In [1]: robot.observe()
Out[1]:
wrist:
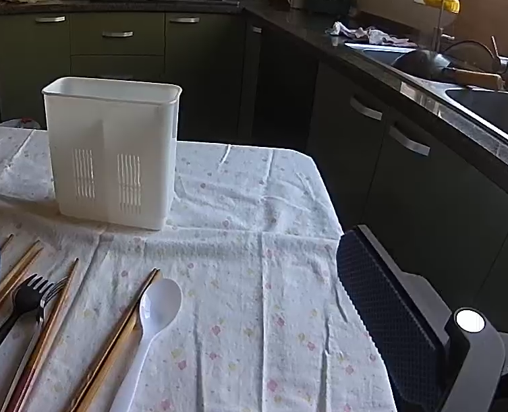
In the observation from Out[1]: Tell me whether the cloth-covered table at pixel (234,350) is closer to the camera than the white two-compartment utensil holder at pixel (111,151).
Yep
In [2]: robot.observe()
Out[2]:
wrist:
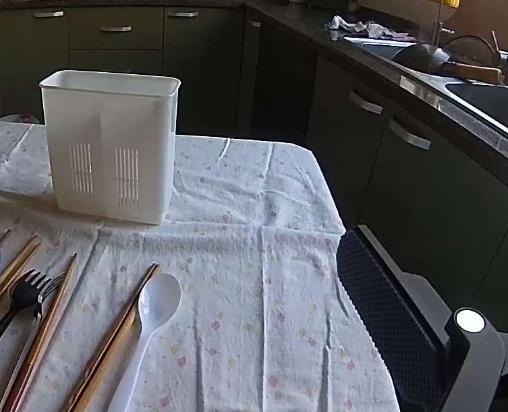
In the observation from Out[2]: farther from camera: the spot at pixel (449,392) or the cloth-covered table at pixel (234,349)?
cloth-covered table at pixel (234,349)
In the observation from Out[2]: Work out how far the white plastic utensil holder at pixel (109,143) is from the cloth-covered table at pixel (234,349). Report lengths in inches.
9
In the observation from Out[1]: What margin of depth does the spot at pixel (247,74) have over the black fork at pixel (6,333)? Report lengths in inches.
65
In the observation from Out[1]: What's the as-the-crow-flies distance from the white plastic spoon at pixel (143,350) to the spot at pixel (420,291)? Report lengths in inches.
11
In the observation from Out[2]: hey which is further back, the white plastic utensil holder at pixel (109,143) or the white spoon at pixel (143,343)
white plastic utensil holder
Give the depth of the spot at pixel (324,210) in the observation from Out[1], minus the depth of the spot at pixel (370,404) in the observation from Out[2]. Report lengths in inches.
10
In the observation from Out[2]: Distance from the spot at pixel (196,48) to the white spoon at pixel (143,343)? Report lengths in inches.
72
